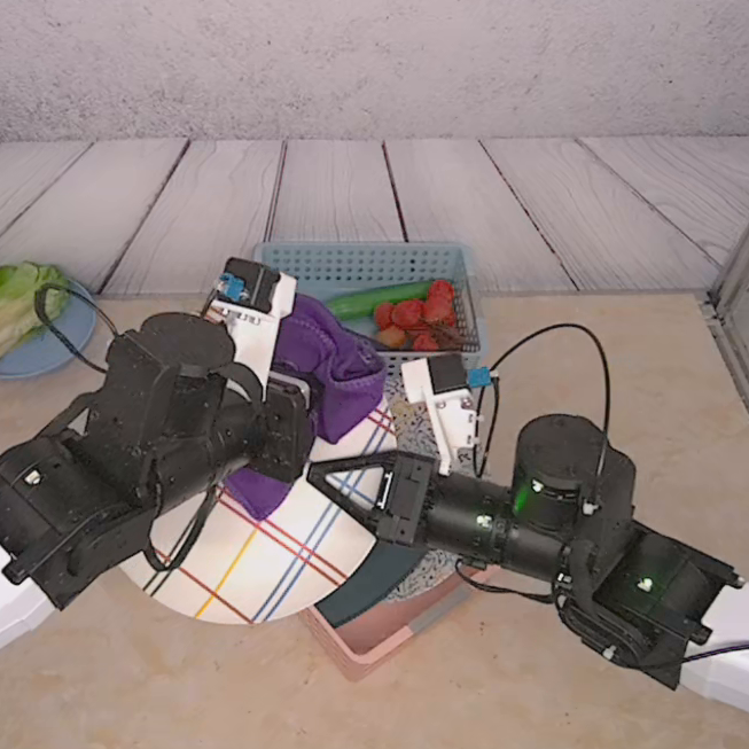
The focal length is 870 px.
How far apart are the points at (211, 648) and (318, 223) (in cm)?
57.5
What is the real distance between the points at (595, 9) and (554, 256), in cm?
36.3
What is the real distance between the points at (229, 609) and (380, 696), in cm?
29.9
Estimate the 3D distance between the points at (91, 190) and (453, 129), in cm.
47.2
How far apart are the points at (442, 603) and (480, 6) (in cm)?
63.8
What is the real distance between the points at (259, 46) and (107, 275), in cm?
41.6
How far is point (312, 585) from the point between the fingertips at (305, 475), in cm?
8.3
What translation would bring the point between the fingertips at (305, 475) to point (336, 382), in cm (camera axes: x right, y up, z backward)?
2.1, 7.3, 3.8
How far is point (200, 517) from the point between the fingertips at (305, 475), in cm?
10.3
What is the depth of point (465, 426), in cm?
63.8
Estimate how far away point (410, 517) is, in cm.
58.8
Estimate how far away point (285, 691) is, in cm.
87.7
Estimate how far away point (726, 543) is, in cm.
98.7
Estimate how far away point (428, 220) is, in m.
1.176
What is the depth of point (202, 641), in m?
0.915
